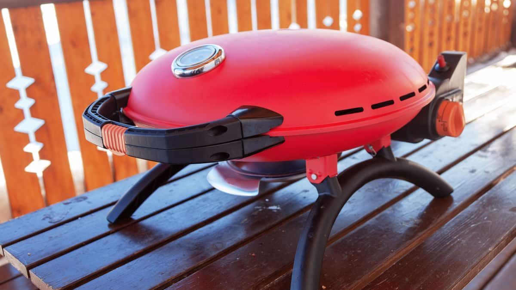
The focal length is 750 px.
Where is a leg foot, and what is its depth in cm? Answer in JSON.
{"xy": [142, 190], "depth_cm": 137.4}
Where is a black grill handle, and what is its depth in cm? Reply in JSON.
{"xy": [183, 139], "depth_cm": 102.5}
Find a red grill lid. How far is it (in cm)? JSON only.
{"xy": [285, 83], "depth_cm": 108.9}
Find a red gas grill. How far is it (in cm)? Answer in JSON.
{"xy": [281, 120], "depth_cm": 107.2}
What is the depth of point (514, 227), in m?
1.283
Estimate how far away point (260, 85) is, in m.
1.089
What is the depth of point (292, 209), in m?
1.395
